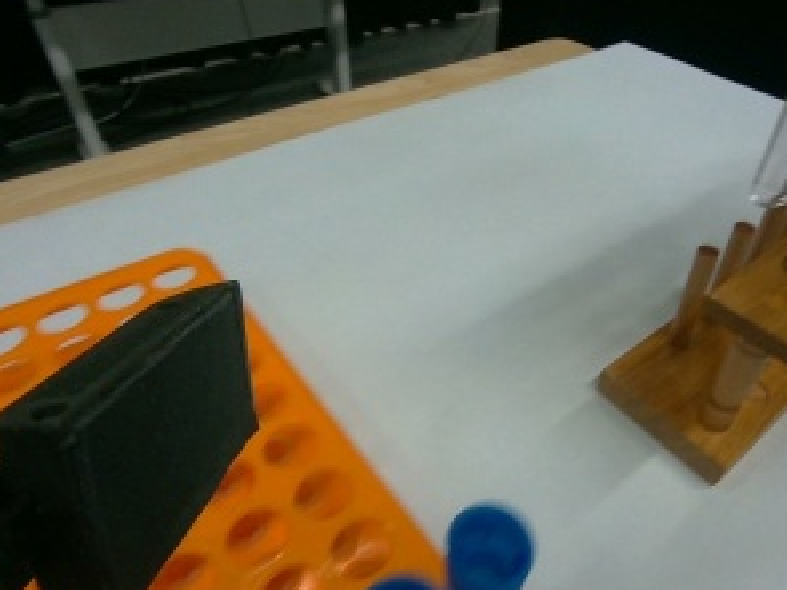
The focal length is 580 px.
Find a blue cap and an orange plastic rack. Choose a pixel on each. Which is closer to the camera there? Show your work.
Blue cap: at (489, 537), depth ≈ 10.7 cm
Orange plastic rack: at (302, 529), depth ≈ 17.5 cm
Compare the depths: 10.7 < 17.5
Answer: blue cap
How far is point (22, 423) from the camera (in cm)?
5.3
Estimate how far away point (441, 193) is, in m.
0.41
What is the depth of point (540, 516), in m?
0.23
